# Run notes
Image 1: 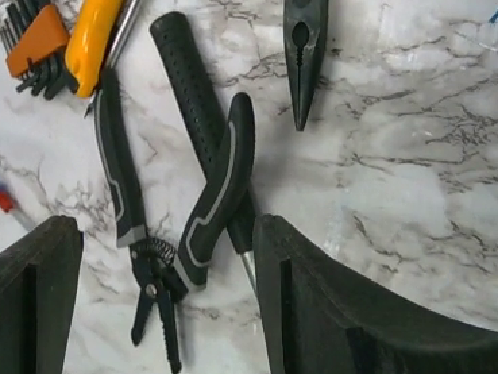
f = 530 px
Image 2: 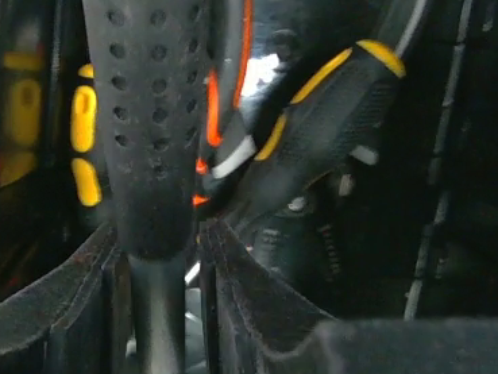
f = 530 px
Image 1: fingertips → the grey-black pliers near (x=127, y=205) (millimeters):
155
